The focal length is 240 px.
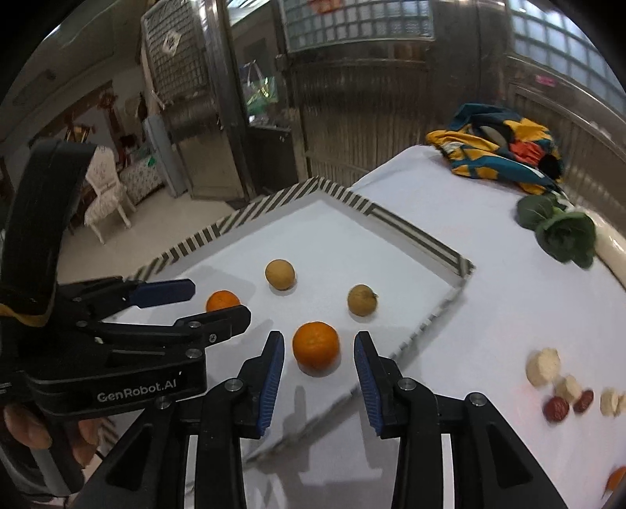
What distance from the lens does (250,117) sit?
1497mm

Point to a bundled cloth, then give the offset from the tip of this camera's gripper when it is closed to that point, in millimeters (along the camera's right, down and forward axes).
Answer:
(497, 148), offset (333, -274, 171)

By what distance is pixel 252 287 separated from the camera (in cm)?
23.0

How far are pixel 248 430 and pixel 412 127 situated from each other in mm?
781

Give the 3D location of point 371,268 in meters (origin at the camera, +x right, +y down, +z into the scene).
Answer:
(0.054, -0.009, 0.230)

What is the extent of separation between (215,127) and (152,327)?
191.2 cm

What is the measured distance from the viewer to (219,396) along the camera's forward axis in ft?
0.23

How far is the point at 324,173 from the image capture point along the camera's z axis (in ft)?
3.44

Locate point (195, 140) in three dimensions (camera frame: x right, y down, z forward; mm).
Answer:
(-1012, -1172, 1625)

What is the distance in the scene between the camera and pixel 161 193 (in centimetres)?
256.4

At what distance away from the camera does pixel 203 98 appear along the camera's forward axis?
1269 mm

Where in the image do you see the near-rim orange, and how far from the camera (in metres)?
(315, 345), 0.156 metres

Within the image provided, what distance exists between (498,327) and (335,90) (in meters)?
0.89

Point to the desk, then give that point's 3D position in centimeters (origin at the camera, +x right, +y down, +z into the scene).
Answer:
[489, 313], at (16.2, 3.3, 18.0)

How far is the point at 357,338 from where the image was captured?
0.379 feet

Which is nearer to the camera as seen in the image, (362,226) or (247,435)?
(247,435)

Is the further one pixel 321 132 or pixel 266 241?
pixel 321 132

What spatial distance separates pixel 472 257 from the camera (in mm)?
227

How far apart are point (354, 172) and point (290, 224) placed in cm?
72.9
